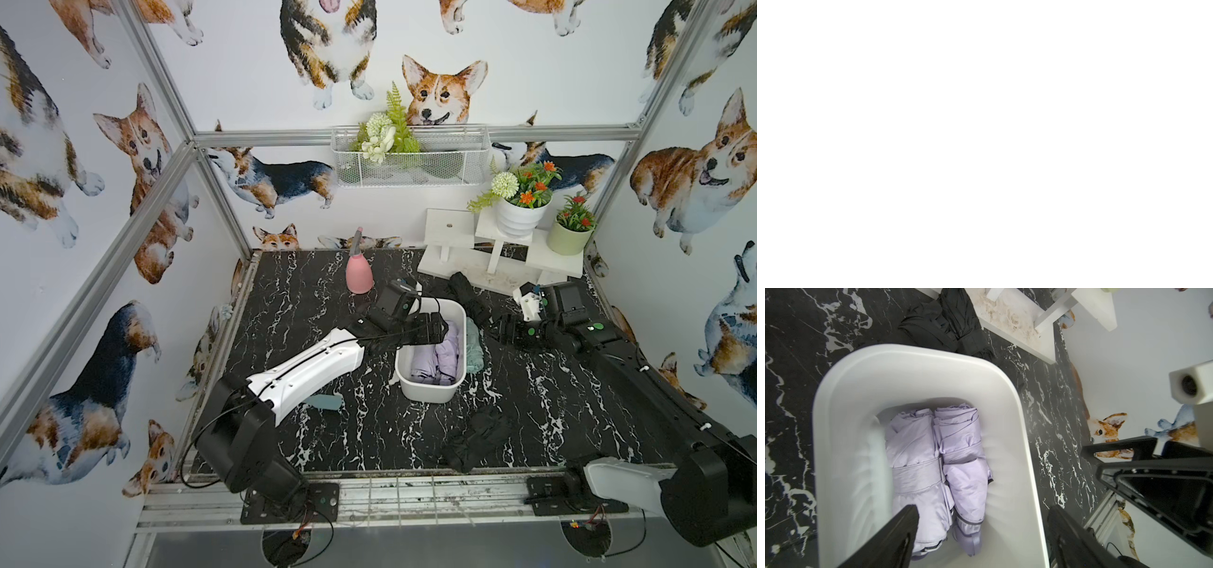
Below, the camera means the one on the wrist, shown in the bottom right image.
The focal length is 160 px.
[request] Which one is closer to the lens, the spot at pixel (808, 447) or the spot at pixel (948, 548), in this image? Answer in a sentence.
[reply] In this photo, of the spot at pixel (808, 447) and the spot at pixel (948, 548), the one closer to the camera is the spot at pixel (808, 447).
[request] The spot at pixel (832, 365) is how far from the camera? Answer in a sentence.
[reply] The spot at pixel (832, 365) has a depth from the camera of 19.6 cm.
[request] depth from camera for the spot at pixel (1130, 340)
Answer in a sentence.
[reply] From the lens, the spot at pixel (1130, 340) is about 45.6 cm away.
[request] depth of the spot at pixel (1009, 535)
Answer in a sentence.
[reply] The spot at pixel (1009, 535) is at a depth of 18.7 cm.
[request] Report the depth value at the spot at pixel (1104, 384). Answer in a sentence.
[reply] The range from the camera to the spot at pixel (1104, 384) is 52.5 cm.
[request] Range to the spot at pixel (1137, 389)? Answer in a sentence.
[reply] The spot at pixel (1137, 389) sits 46.3 cm from the camera.
